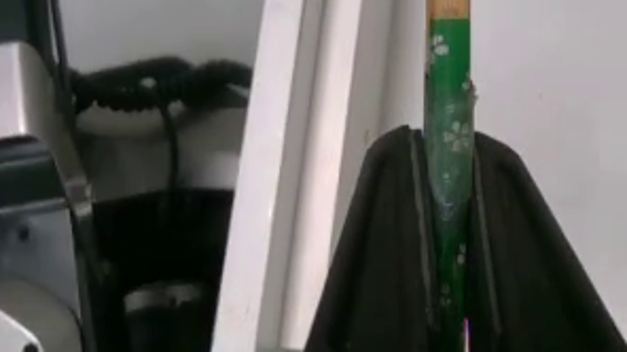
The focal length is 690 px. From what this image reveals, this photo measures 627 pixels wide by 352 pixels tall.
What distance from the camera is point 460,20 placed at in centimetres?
11.6

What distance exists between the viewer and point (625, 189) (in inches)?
16.70

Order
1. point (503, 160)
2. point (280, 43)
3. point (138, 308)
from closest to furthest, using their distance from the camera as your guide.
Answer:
1. point (503, 160)
2. point (280, 43)
3. point (138, 308)

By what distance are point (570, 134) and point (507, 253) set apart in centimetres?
36.7

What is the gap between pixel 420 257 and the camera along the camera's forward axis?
101mm

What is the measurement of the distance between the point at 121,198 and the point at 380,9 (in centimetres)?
36.9

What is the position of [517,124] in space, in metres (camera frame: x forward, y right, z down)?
(0.444, 0.134, -0.034)

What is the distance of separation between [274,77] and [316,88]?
35 millimetres

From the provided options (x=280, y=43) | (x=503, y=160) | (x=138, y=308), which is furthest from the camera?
(x=138, y=308)

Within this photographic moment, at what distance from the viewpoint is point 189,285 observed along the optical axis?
2.144 ft

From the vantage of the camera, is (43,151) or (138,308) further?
(138,308)

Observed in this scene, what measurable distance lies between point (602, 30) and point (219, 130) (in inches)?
15.21

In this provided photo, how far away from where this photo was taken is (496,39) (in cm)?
45.7

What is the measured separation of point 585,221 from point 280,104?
0.775 ft

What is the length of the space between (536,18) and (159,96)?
1.264ft

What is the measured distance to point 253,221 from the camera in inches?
10.97

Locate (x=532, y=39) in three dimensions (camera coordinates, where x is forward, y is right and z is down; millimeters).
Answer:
(453, 148, -92)

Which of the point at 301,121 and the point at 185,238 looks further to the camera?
the point at 185,238

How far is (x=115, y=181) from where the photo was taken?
687 mm

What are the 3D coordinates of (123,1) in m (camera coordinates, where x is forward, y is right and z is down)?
(0.986, -0.258, -0.242)

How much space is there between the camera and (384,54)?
439 mm

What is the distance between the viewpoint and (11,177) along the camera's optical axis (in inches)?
14.23
